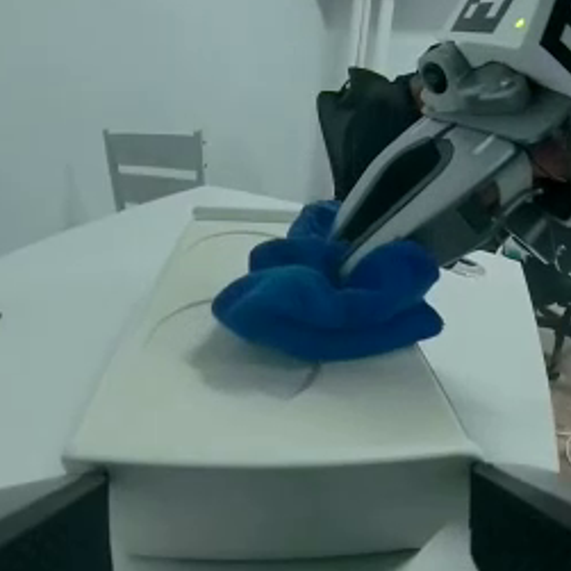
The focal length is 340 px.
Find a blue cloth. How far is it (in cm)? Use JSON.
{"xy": [292, 305], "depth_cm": 13.2}
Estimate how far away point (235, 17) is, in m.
1.387
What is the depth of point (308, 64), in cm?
203.1
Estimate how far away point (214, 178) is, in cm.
168.2
